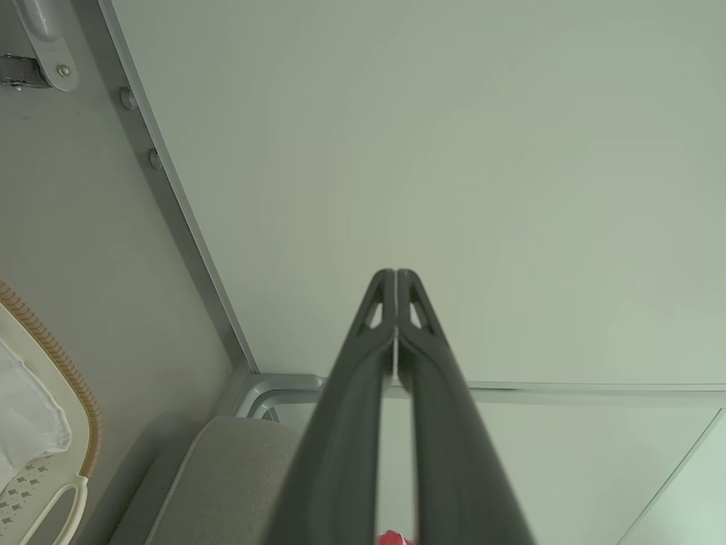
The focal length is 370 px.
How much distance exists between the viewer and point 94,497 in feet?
1.915

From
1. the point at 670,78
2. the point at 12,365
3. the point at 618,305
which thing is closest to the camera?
the point at 12,365

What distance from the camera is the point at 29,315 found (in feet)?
1.162

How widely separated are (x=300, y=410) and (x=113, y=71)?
2.715 ft

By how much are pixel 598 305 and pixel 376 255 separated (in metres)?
0.434

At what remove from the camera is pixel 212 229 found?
709mm

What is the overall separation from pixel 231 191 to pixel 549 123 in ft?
1.719

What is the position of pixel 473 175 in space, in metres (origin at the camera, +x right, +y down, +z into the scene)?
(0.177, -0.154, 0.568)

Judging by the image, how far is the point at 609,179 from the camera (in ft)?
1.727

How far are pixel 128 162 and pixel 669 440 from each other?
1369mm

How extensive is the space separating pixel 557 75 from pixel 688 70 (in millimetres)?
164

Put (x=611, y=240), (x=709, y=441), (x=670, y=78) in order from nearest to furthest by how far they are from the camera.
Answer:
1. (x=670, y=78)
2. (x=611, y=240)
3. (x=709, y=441)

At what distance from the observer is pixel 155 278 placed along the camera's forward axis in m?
0.715

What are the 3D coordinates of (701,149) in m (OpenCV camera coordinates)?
(0.483, -0.175, 0.474)

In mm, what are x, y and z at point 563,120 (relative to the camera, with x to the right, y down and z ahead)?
(284, -215, 492)

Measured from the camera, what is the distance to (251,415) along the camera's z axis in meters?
0.937

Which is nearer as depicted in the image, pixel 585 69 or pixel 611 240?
pixel 585 69

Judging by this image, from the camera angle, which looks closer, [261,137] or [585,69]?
[585,69]

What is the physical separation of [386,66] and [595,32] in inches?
10.61

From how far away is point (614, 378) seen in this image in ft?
2.585

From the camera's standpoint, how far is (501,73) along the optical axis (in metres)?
0.473

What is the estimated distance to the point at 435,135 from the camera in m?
0.542

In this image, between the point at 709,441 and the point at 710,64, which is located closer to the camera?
the point at 710,64
